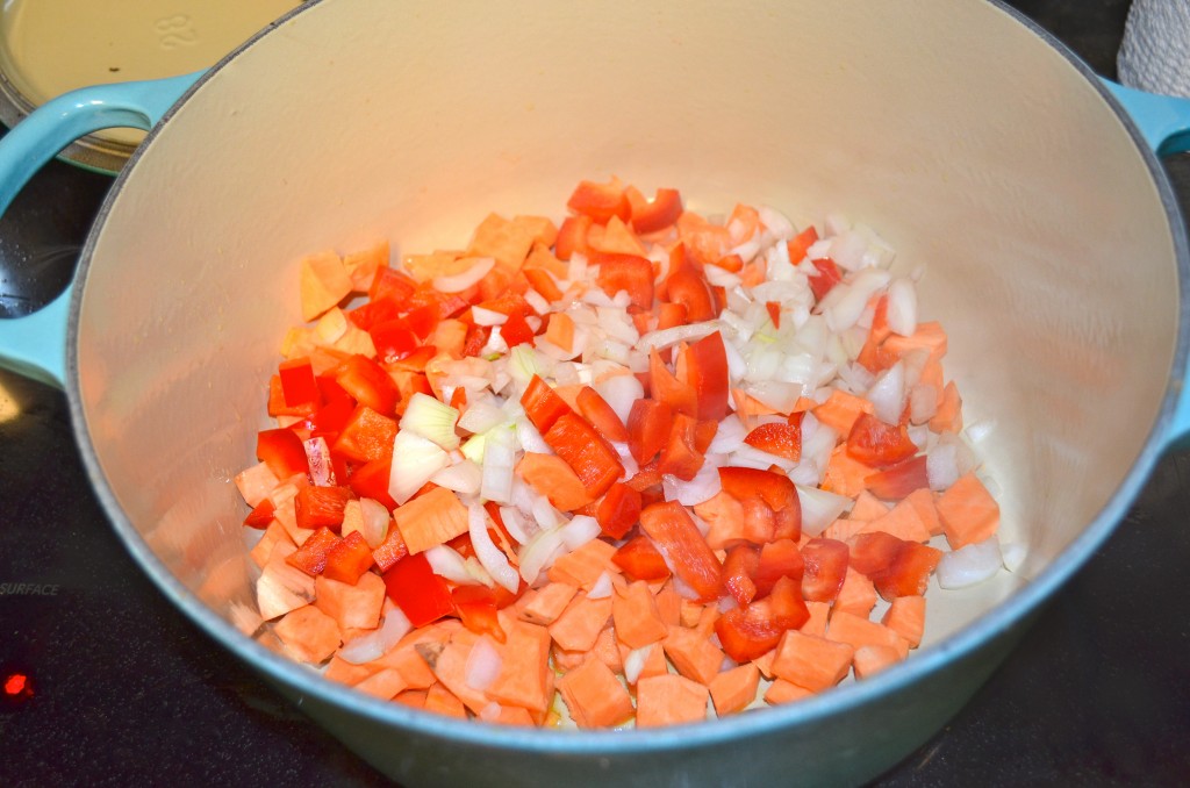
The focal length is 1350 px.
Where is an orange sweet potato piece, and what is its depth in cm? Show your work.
Location: (811, 660)
Edge pixels: (774, 657), (850, 664)
Span in pixels = sqrt((850 - 774)^2 + (664 - 657)^2) = 76 px
Physical span: about 1.8 cm
Distance from the camera = focal length * physical span / span in pixels = 1350 * 1.8 / 76 = 32.0 cm
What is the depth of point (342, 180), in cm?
37.7
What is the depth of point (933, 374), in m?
0.376
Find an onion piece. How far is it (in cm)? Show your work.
Location: (489, 549)
Edge pixels: (467, 506), (513, 593)
Span in pixels = sqrt((513 - 467)^2 + (593 - 506)^2) = 98 px
Physical span: about 2.5 cm
Distance from the camera = focal length * physical span / span in pixels = 1350 * 2.5 / 98 = 34.4 cm
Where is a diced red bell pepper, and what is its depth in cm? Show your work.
Location: (683, 546)
Edge pixels: (653, 503), (717, 596)
Span in pixels = sqrt((717 - 653)^2 + (596 - 503)^2) = 113 px
Physical span: about 2.8 cm
Distance from the camera = focal length * physical span / span in pixels = 1350 * 2.8 / 113 = 33.5 cm
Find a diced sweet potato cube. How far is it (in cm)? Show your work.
Location: (671, 701)
Edge pixels: (637, 702), (708, 699)
Span in pixels = sqrt((708 - 637)^2 + (702 - 699)^2) = 71 px
Physical span: about 1.7 cm
Distance from the camera = focal length * physical span / span in pixels = 1350 * 1.7 / 71 = 32.3 cm
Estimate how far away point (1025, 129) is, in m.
0.340
